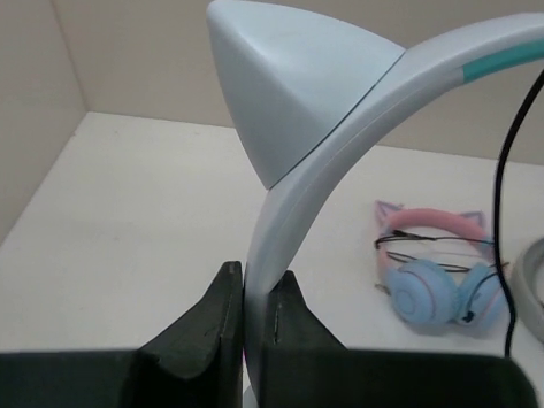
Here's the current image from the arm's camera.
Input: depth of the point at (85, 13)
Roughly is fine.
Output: Estimated at 70 centimetres.
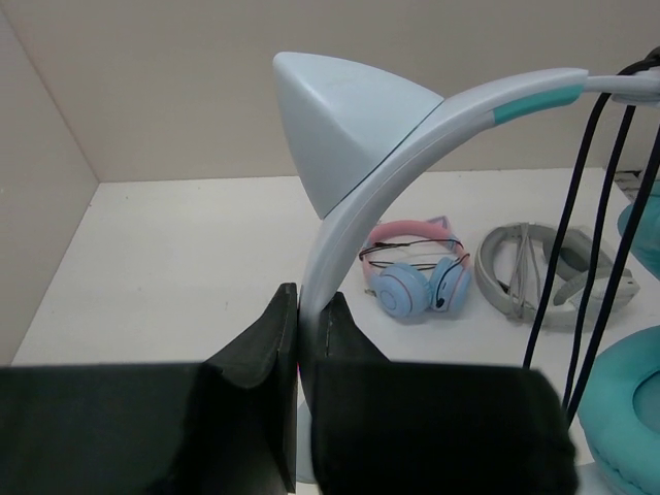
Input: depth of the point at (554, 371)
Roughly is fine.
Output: Estimated at 57 centimetres.
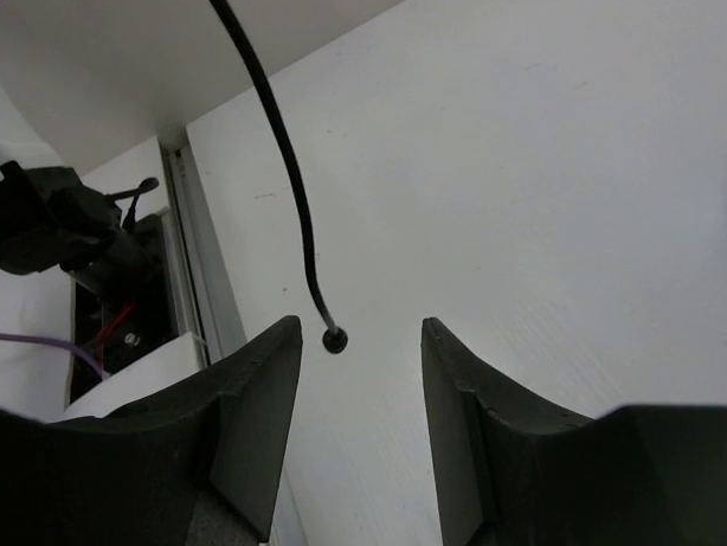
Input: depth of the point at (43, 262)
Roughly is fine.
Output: Estimated at 38 centimetres.
